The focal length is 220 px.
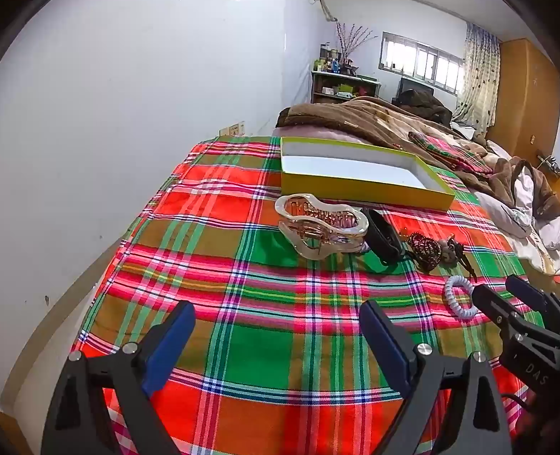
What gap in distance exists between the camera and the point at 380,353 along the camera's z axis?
0.251 feet

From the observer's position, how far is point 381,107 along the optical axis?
3.443 ft

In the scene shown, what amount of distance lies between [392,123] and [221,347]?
1057 mm

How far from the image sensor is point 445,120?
1.683 m

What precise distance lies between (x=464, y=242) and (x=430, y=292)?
0.135 m

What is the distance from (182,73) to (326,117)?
0.725m

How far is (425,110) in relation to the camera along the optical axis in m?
1.682

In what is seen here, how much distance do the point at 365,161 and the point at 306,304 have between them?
12.78 inches

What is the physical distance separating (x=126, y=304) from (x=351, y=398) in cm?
19.1

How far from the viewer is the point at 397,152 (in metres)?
0.378

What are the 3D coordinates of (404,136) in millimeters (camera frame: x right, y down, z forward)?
(532, -398, 780)

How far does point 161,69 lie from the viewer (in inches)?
25.83

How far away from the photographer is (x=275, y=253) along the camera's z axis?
20.8cm

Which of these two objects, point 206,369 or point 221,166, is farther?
point 221,166

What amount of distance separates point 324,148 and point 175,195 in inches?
10.43

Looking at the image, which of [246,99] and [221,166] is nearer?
[221,166]

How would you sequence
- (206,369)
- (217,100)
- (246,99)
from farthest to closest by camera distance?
1. (246,99)
2. (217,100)
3. (206,369)

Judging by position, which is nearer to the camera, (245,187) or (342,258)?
(342,258)

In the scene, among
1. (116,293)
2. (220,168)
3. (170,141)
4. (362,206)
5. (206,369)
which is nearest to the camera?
(206,369)

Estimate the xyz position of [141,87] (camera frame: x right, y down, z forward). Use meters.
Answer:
(-0.543, -0.573, 0.617)

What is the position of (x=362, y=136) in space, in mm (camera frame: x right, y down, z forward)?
(233, -260, 553)

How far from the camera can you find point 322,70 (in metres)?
1.946

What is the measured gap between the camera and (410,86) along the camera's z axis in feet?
5.927
